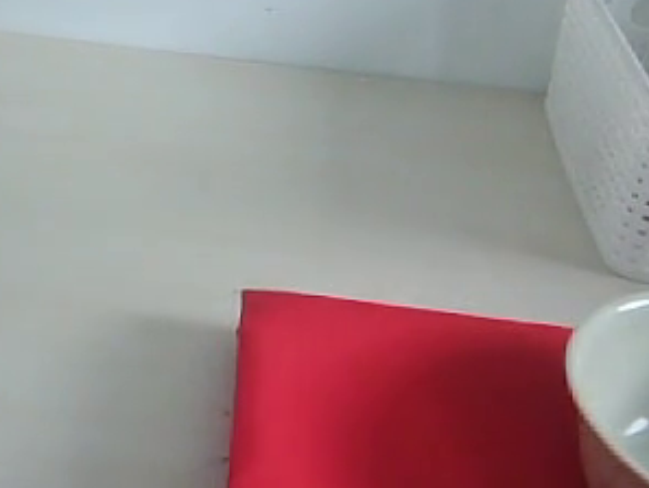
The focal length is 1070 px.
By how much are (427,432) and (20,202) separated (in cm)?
22.8

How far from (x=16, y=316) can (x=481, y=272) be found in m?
0.209

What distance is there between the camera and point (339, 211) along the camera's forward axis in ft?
1.738

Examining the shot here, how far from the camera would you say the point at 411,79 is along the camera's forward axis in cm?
68.1

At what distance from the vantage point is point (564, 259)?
0.517 metres

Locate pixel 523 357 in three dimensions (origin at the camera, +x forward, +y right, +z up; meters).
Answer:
(0.430, 0.077, -0.045)

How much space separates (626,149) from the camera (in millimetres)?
500

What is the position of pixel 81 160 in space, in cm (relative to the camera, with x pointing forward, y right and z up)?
(53.9, -12.3, 4.2)

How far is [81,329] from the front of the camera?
16.54 inches

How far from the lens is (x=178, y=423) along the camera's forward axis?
0.381 m

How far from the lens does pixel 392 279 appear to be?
48.4 centimetres

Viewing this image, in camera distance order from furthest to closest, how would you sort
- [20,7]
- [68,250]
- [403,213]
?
[20,7] → [403,213] → [68,250]

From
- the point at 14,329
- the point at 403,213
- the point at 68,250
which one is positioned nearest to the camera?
the point at 14,329

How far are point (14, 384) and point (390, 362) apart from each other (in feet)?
0.467

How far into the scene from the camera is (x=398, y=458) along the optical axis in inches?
14.53

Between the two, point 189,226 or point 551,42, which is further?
point 551,42

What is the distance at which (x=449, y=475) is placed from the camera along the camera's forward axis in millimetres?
366

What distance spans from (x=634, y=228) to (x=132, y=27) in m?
0.331

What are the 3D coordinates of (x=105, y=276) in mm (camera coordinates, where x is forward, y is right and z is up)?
(454, -93, -14)

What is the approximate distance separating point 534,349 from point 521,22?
0.931 ft

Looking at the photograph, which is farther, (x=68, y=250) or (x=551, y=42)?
(x=551, y=42)

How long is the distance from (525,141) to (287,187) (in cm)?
15.5

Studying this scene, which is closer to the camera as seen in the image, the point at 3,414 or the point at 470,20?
the point at 3,414
